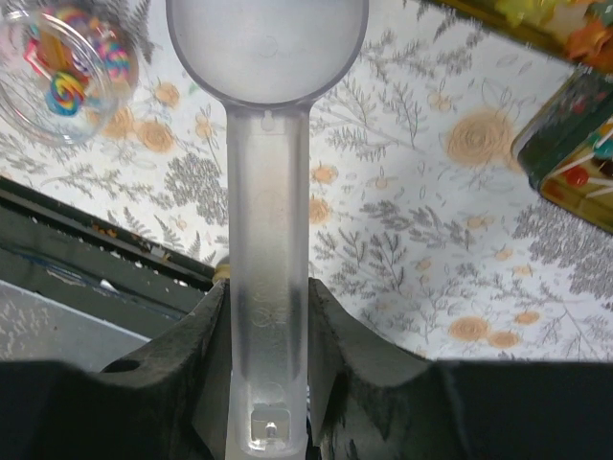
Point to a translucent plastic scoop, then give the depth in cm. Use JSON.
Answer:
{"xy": [269, 192], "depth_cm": 12.1}

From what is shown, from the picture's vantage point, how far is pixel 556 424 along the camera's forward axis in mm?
32

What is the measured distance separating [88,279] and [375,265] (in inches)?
12.52

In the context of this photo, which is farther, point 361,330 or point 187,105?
point 187,105

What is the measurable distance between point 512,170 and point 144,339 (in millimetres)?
448

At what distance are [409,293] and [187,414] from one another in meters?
0.387

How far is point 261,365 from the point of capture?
0.434 feet

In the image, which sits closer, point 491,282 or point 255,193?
point 255,193

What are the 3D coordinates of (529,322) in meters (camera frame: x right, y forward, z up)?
(0.226, 0.439, -0.094)

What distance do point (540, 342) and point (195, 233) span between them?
379 mm

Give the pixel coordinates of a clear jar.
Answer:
[58, 62]

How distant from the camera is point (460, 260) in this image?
396mm

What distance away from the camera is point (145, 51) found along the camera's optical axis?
0.968 ft

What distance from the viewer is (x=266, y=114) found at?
0.115 metres

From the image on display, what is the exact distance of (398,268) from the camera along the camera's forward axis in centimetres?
40.7

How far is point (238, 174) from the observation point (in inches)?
4.72

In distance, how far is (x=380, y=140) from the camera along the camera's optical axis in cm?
32.7

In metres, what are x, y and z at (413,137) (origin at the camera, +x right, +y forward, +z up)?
(0.081, 0.324, 0.071)

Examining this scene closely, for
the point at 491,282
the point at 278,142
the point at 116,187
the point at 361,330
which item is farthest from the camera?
the point at 491,282
